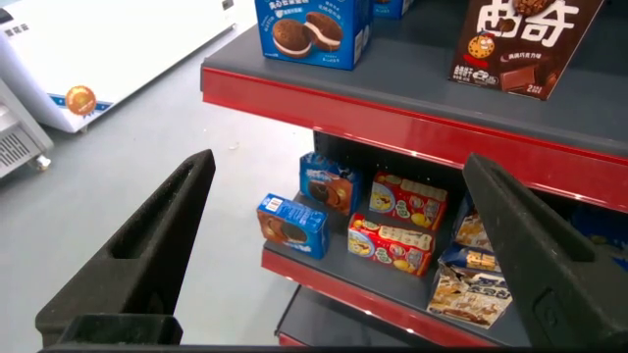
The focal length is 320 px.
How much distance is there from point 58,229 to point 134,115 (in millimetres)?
802

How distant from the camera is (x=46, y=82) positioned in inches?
62.66

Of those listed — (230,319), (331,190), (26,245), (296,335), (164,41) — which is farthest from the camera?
(164,41)

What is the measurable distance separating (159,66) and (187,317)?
5.786 feet

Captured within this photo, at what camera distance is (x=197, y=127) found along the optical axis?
1787 millimetres

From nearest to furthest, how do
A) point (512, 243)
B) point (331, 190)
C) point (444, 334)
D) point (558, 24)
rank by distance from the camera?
point (512, 243) < point (558, 24) < point (444, 334) < point (331, 190)

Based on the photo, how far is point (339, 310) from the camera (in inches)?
35.13

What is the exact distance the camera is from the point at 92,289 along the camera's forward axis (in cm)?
7.3

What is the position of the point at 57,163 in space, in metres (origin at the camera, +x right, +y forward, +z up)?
(-1.362, 1.668, 0.096)

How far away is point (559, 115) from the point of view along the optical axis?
0.271m

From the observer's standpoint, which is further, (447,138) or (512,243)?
(447,138)

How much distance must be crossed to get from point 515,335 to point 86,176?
184.0 centimetres

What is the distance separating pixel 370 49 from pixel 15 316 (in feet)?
5.006

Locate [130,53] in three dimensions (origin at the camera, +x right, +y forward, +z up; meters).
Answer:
(-1.141, 1.959, 0.792)

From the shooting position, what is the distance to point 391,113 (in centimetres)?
29.5

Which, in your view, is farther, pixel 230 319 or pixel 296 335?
pixel 230 319

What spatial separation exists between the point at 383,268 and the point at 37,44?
1912 millimetres

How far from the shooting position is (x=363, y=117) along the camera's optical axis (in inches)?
12.13

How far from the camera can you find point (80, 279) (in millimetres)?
75

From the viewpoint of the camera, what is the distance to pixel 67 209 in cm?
145.3

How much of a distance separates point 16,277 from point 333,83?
1.586m

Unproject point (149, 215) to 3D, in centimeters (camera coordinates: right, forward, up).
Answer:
(-4.9, 9.4, -1.0)

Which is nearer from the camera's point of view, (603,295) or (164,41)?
(603,295)
